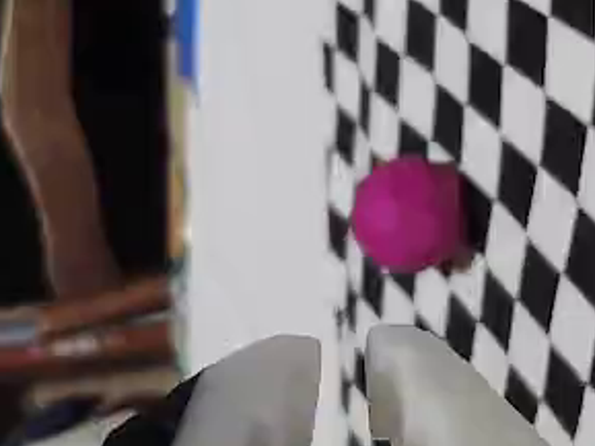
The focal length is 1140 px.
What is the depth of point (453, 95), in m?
0.319
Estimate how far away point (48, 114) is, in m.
0.843
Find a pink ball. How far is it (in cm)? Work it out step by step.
Position in the image: (408, 200)
Edge pixels: (407, 159), (407, 272)
Size in pixels = 272 - 159 = 113 px
Actual size ≈ 3.2 cm
Distance from the camera = focal length · actual size / size in pixels = 1140 · 3.2 / 113 = 32.3 cm
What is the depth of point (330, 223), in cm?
43.4
